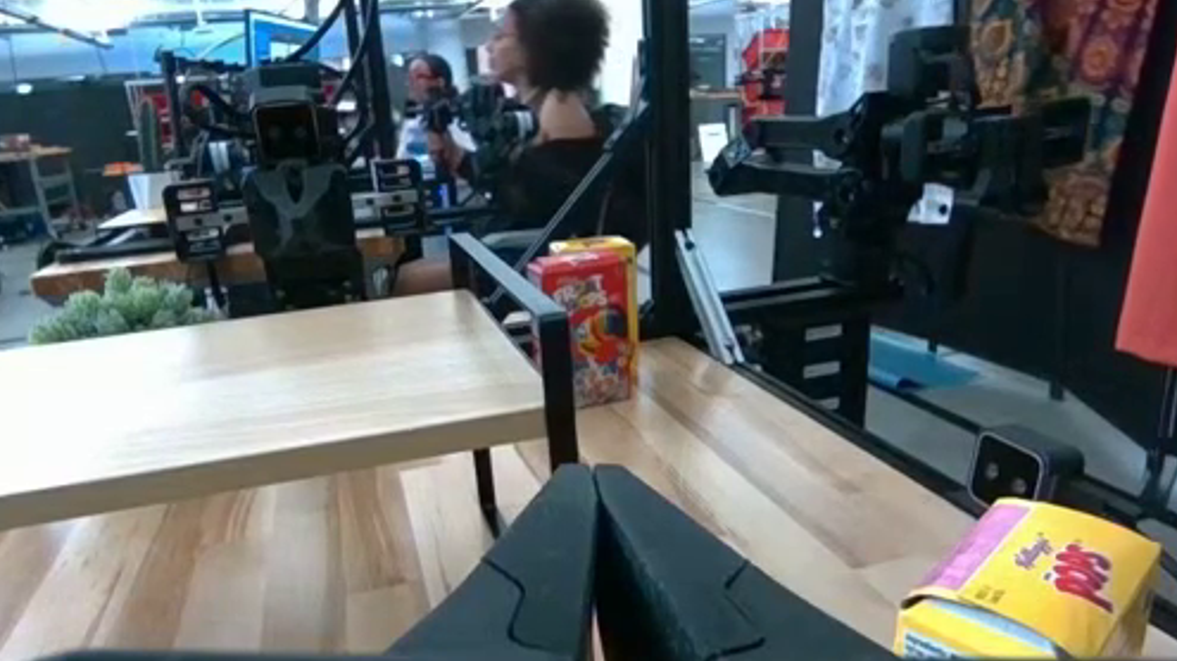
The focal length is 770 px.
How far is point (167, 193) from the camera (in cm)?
55.6
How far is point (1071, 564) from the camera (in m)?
0.197
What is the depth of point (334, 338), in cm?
38.1
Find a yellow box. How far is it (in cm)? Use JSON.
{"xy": [1037, 590], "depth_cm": 18.8}
